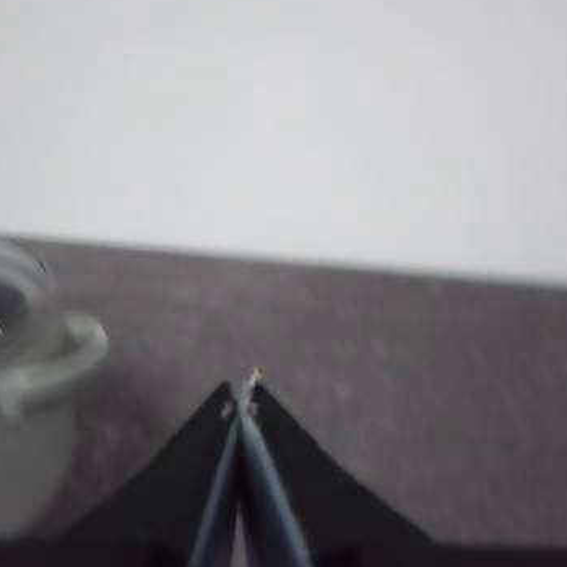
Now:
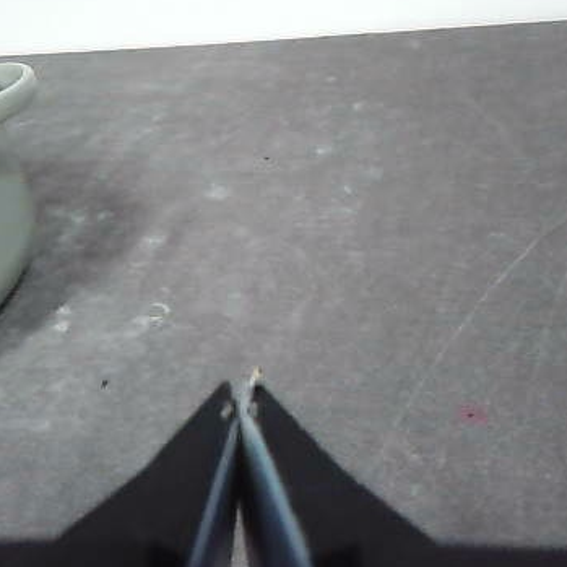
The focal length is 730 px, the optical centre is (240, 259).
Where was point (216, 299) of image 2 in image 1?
hidden
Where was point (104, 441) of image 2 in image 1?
out of view
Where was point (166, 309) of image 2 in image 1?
hidden
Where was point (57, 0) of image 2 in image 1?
[117, 198]
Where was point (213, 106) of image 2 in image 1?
[246, 327]
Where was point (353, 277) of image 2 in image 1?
hidden
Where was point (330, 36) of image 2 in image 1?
[358, 266]
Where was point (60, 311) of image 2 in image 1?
hidden
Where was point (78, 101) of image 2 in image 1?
[123, 300]
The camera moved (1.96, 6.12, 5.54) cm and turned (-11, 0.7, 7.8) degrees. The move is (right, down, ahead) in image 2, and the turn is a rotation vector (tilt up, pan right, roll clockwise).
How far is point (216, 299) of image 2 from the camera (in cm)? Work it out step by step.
Same point in image 1: hidden, so can't triangulate
Depth by eye ≈ 37.6 cm
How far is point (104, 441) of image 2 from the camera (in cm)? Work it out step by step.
Same point in image 1: out of view, so can't triangulate
Depth by eye ≈ 30.0 cm
